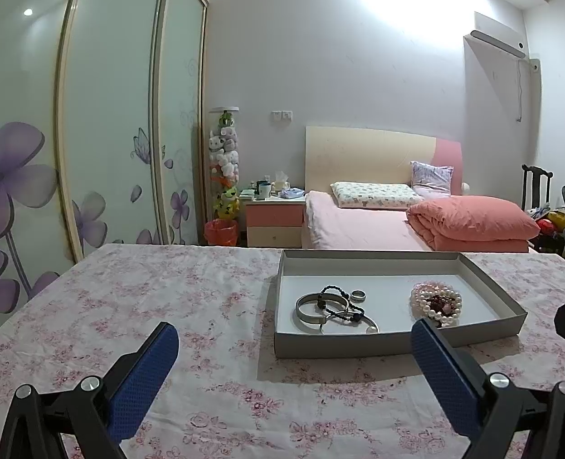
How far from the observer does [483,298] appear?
349 millimetres

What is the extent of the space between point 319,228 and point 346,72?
1.48 m

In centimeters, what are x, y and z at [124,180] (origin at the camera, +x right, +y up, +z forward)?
(-78.3, 24.7, 121.2)

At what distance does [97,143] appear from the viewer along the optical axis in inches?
37.58

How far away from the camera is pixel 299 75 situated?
7.009 ft

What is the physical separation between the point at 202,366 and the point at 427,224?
1496mm

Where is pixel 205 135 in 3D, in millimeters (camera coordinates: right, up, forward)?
(-662, 804, 2235)

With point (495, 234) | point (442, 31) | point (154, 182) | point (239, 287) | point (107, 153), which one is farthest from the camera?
point (442, 31)

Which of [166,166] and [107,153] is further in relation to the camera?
[166,166]

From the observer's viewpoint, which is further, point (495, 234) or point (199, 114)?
point (199, 114)

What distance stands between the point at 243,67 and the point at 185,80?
570 millimetres

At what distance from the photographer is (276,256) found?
0.51 meters

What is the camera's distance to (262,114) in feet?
7.37

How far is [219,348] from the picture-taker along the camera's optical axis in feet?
0.93

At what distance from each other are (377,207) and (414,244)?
603 mm

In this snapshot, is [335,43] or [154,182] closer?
[154,182]

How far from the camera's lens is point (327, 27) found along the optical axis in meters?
1.99

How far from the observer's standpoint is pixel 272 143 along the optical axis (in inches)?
91.20

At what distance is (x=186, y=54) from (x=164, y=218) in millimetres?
1249

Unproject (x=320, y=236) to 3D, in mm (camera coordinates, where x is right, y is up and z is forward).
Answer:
(205, -37, 1496)

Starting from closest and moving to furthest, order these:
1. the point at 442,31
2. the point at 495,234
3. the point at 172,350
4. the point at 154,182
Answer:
the point at 172,350 → the point at 495,234 → the point at 154,182 → the point at 442,31

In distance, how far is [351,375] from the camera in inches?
9.62

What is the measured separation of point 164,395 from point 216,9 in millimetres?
2821
